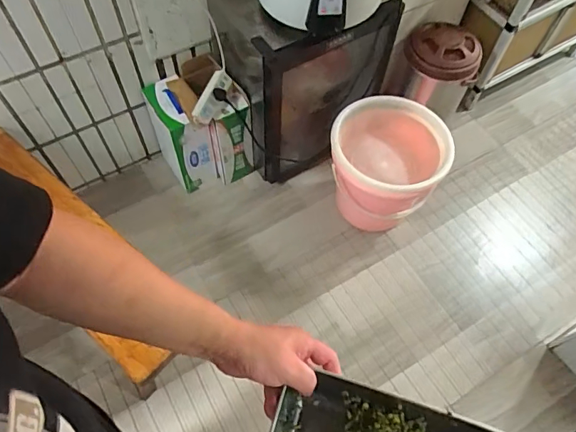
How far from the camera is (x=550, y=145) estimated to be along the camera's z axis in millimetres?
1753

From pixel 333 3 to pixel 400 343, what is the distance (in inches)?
35.94

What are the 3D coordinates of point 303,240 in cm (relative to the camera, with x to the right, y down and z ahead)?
(4.8, 7.8, 146.9)

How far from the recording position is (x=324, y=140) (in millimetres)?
1495

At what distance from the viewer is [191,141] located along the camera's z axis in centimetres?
136.8

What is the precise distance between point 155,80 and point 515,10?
114.6cm

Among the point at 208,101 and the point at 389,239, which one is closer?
the point at 208,101

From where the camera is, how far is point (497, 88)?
180.6cm

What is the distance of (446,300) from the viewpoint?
4.650 ft

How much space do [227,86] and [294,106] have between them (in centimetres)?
27.5

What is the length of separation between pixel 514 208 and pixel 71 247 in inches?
61.11

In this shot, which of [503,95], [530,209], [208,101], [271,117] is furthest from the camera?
[503,95]

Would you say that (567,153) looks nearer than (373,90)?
No

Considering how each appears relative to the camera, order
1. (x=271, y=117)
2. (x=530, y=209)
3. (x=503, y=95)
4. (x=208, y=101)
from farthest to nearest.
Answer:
(x=503, y=95)
(x=530, y=209)
(x=271, y=117)
(x=208, y=101)

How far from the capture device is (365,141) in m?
1.391

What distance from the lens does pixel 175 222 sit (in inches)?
59.07

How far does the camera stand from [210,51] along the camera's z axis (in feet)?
4.457

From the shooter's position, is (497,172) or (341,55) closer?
(341,55)

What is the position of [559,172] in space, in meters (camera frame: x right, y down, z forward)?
(0.986, -0.157, 1.693)

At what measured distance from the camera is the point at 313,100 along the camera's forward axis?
4.748 ft

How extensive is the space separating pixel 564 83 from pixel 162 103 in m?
1.592

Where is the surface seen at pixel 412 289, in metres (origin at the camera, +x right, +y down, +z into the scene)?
(0.380, 0.223, 1.416)

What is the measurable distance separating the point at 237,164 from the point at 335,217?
1.212ft
